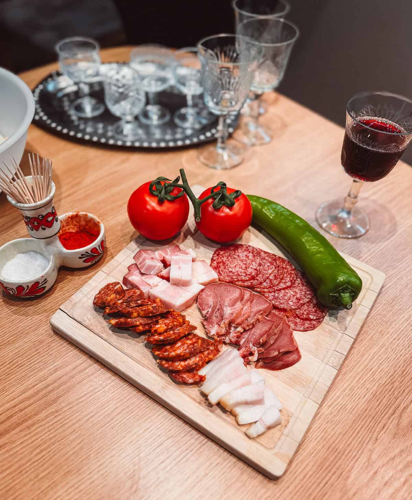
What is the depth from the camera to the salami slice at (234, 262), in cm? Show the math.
Edge pixels: (210, 265), (259, 265)
Real span parallel to the image plane: about 5.8 cm
Span in the image = 259 - 210 = 49 px
Focal length: about 480 px
Depth = focal length * real span / span in the image = 480 * 5.8 / 49 = 56.8 cm
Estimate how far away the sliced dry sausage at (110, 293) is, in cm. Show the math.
Edge pixels: (93, 304), (122, 286)
Real span parallel to the image plane: about 3.6 cm
Span in the image = sqrt((122 - 93)^2 + (304 - 286)^2) = 34 px
Depth = focal length * real span / span in the image = 480 * 3.6 / 34 = 50.8 cm
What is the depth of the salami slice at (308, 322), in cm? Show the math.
Edge pixels: (286, 317), (324, 319)
Real span parallel to the image plane: about 3.9 cm
Span in the image = sqrt((324 - 286)^2 + (319 - 317)^2) = 38 px
Depth = focal length * real span / span in the image = 480 * 3.9 / 38 = 49.3 cm
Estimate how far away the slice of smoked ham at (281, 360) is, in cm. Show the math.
Edge pixels: (255, 368), (300, 353)
Real span parallel to the image plane: about 4.6 cm
Span in the image = sqrt((300 - 255)^2 + (368 - 353)^2) = 47 px
Depth = focal length * real span / span in the image = 480 * 4.6 / 47 = 47.0 cm
